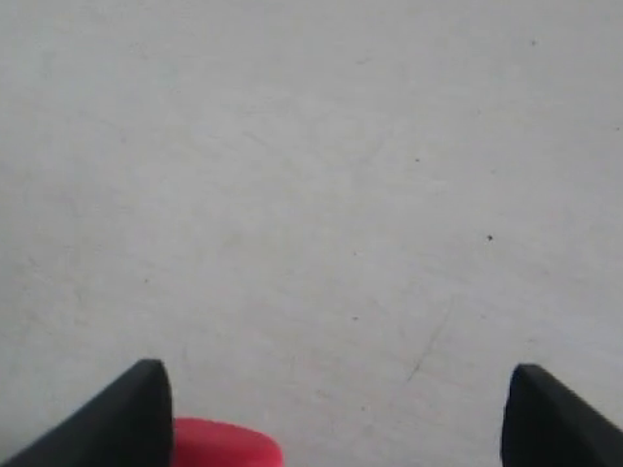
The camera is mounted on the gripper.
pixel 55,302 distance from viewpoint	8.7 inches.
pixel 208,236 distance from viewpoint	8.5 inches.
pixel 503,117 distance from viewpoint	8.0 inches.
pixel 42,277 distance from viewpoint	8.9 inches.
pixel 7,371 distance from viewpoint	8.6 inches.
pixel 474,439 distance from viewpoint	6.9 inches.
